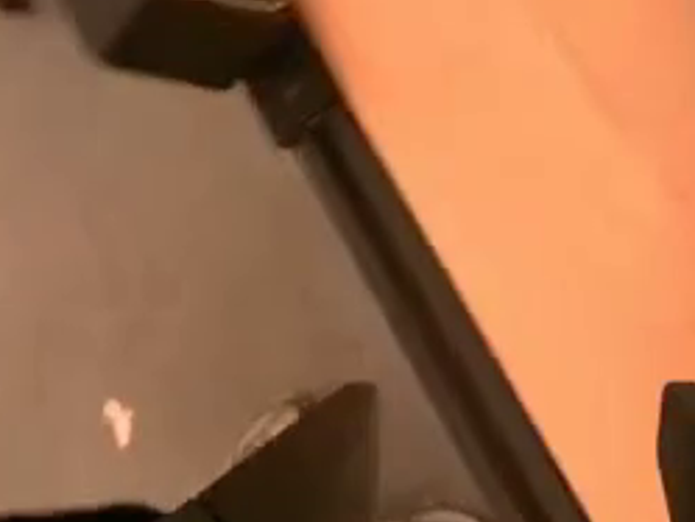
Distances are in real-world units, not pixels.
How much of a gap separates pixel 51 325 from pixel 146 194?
1.031 ft

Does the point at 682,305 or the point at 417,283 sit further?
the point at 417,283

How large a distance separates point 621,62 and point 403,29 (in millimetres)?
57

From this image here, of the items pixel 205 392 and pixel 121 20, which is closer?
pixel 121 20

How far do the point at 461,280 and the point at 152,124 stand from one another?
1.288 m

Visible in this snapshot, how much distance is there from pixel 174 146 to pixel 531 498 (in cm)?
126.2

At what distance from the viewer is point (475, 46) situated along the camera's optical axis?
206 mm

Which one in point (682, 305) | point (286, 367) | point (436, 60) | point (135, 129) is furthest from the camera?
point (135, 129)

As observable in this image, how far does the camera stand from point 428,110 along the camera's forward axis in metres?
0.214

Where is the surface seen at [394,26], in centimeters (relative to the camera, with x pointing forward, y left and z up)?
(21.9, -1.2, 5.7)

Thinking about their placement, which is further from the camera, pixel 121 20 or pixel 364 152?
pixel 364 152

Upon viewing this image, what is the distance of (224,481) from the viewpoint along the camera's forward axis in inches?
3.10

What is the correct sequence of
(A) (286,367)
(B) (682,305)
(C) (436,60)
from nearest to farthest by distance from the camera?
(B) (682,305), (C) (436,60), (A) (286,367)

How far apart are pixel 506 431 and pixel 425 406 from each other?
2.2 cm

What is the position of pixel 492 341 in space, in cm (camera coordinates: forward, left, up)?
(20.4, -3.4, -1.8)

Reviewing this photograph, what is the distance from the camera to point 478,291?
0.206m

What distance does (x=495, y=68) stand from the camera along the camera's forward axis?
0.203m

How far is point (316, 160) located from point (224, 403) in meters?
1.133

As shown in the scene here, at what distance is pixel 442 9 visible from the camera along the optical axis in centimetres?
21.1

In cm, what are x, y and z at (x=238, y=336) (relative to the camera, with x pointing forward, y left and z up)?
(131.9, 15.1, -10.8)

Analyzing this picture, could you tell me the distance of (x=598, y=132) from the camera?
188 mm

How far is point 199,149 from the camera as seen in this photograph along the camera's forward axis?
137.3 cm

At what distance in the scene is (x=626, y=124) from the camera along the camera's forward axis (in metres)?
0.185
